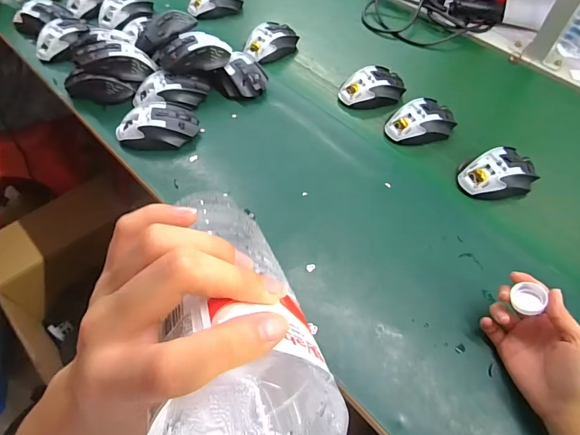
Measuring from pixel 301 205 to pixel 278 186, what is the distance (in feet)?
0.155

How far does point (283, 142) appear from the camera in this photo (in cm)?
59.1

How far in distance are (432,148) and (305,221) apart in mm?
255

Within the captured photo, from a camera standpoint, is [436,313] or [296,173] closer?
[436,313]

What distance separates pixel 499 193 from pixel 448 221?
93mm

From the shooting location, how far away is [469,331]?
432 mm

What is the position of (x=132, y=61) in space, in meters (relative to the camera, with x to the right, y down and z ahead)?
(-0.246, -0.244, 0.602)

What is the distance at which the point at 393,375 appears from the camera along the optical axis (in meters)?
0.405

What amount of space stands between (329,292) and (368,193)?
161 millimetres

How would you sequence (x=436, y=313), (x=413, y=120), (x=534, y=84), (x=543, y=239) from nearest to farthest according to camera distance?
(x=436, y=313), (x=543, y=239), (x=413, y=120), (x=534, y=84)

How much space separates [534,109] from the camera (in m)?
0.757

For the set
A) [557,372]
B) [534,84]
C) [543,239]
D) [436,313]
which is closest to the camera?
[557,372]

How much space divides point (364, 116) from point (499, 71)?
1.112 ft

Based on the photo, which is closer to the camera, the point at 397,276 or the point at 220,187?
the point at 397,276

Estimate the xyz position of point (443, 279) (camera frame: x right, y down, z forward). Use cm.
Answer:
(18.8, 7.6, 47.2)

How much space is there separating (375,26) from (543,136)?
0.401 meters

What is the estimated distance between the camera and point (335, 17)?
82.1 cm

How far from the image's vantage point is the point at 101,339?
5.65 inches

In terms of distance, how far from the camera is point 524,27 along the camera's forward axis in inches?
30.84

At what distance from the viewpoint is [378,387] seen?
1.308 ft

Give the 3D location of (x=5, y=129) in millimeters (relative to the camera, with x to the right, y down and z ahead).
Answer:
(-676, -209, 915)

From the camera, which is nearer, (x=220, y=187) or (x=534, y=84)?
(x=220, y=187)

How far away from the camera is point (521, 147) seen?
787 mm
